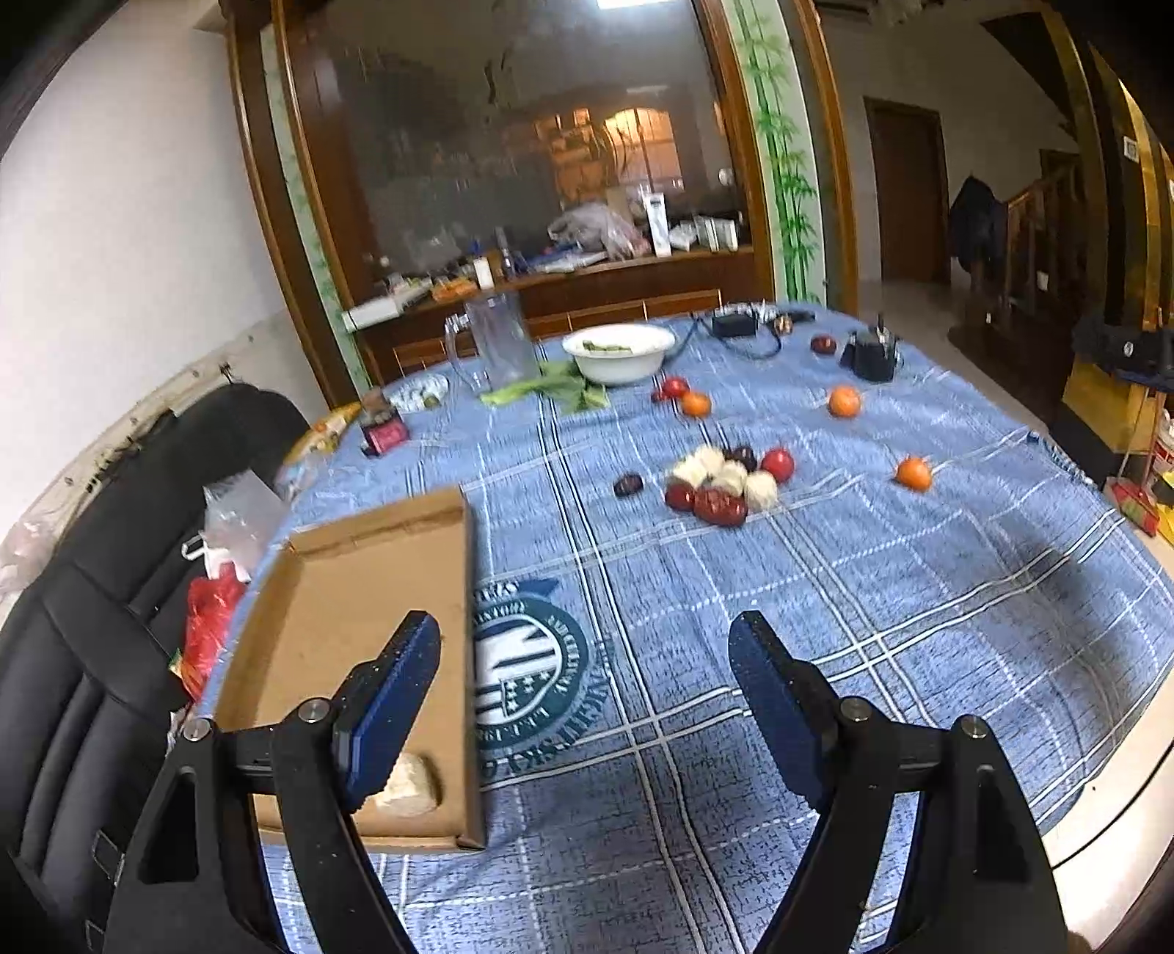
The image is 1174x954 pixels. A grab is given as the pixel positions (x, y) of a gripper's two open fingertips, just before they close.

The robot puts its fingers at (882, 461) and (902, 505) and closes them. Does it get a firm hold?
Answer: No

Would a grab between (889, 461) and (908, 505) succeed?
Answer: No

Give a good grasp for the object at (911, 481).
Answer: [[889, 476], [936, 487]]

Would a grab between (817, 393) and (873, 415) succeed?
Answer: Yes

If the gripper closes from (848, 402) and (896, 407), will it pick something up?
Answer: No

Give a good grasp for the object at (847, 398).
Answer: [[820, 401], [869, 406]]

